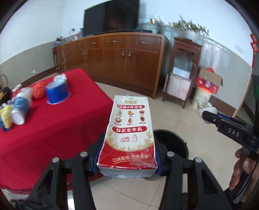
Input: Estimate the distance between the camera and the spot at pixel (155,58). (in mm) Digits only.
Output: 895
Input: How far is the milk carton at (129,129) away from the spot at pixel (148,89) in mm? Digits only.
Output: 1101
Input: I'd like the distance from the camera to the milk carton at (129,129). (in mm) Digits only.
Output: 101
